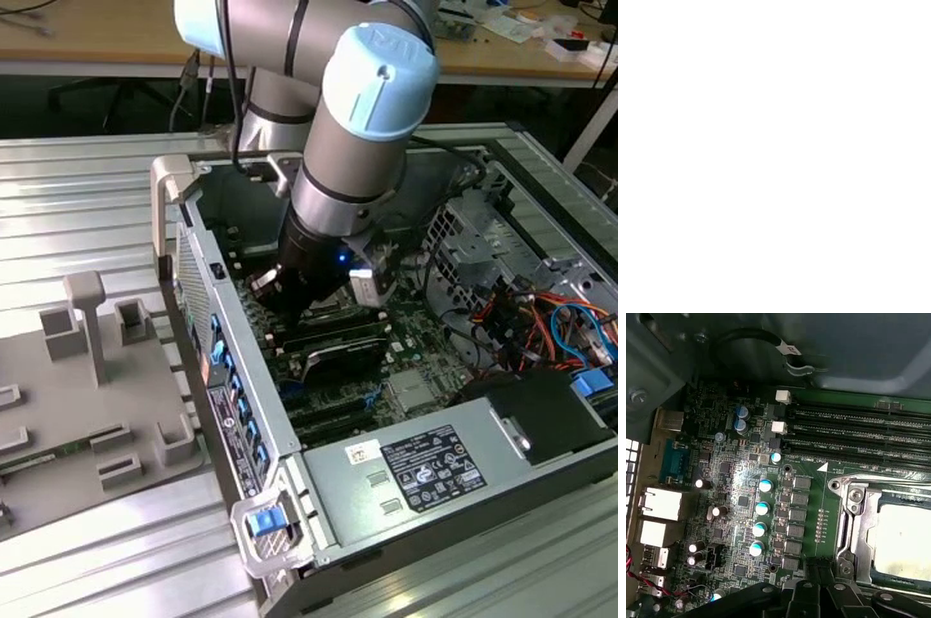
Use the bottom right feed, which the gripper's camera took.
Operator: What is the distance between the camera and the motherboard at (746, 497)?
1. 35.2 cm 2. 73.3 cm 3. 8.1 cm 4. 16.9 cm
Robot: 4
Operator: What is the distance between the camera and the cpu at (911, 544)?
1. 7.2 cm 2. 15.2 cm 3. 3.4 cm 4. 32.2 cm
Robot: 2
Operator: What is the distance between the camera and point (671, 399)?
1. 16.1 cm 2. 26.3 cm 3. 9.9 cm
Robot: 1
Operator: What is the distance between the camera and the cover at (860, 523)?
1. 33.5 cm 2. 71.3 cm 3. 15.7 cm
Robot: 3
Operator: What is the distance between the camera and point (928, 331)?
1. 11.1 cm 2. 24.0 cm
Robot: 1
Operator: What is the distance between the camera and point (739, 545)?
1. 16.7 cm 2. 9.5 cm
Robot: 1
